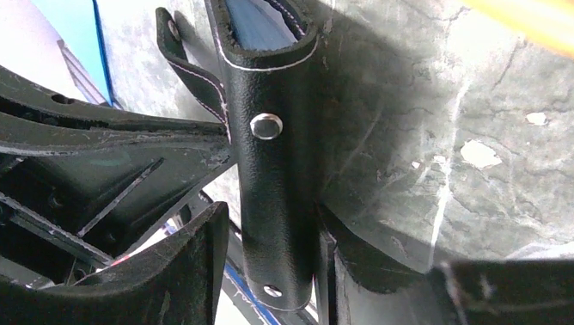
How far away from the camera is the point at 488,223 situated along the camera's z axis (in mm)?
89

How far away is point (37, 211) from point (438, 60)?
0.156 meters

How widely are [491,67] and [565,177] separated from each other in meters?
0.025

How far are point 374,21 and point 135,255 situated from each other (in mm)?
82

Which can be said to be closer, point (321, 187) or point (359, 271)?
point (359, 271)

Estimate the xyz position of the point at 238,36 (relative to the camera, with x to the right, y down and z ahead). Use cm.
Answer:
(-1.4, -3.5, 10.5)

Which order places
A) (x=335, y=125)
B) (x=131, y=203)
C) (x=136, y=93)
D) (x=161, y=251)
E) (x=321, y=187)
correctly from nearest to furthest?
(x=161, y=251) < (x=335, y=125) < (x=321, y=187) < (x=131, y=203) < (x=136, y=93)

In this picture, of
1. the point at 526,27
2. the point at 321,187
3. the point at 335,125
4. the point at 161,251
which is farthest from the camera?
the point at 321,187

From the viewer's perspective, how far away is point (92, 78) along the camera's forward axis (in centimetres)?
46.3

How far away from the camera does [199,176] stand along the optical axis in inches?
6.81

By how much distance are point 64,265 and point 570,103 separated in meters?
0.189

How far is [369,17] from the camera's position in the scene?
0.092 metres

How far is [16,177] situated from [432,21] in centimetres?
15.9

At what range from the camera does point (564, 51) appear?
6.2cm

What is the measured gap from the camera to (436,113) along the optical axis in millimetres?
88

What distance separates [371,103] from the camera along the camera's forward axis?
0.103 meters

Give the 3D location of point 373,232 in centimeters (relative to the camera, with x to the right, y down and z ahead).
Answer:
(3.0, 2.4, 12.9)

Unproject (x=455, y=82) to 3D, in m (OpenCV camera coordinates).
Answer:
(0.037, -0.017, 0.081)

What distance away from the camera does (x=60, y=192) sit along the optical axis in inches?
6.33

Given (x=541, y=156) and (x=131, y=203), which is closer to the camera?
(x=541, y=156)

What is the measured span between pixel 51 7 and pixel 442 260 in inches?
17.92

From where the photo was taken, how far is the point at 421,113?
9.2cm

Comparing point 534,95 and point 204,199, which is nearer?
point 534,95
